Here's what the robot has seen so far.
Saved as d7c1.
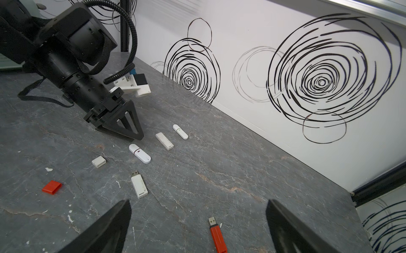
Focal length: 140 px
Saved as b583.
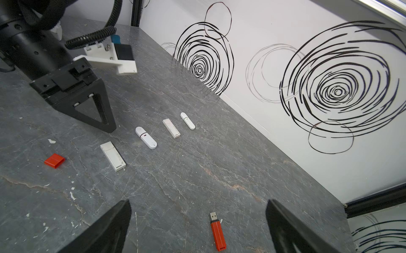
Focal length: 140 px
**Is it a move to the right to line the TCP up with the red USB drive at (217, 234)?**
Yes.

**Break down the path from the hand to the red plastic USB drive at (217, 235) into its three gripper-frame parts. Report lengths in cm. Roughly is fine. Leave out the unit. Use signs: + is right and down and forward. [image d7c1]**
[3, 18, 8]

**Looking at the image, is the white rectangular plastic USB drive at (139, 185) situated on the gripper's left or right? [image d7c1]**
left

